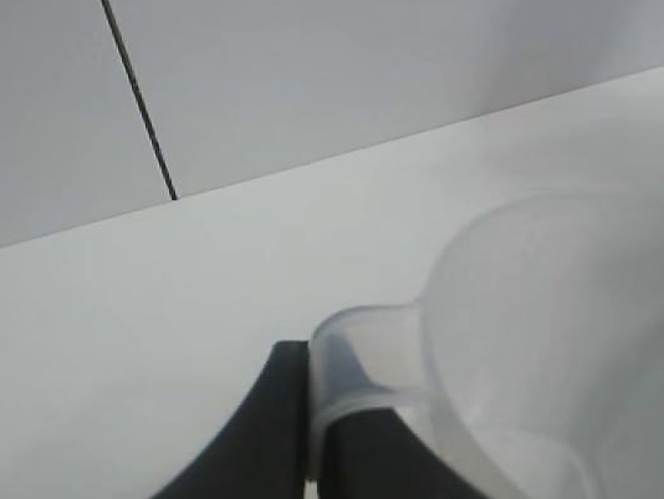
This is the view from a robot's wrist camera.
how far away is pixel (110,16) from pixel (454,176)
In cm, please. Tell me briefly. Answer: Straight-line distance, pixel (454,176) to pixel (110,16): 20.6 cm.
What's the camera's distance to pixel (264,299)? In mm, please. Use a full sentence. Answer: Seen from the camera, pixel (264,299) lies at a depth of 320 mm.
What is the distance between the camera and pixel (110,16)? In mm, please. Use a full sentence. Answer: Pixel (110,16) appears at a camera distance of 308 mm.
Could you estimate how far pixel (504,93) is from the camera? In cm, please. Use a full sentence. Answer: Measured from the camera, pixel (504,93) is 41.8 cm away.
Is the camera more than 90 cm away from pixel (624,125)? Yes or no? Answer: No.
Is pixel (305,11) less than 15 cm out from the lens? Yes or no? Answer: No.
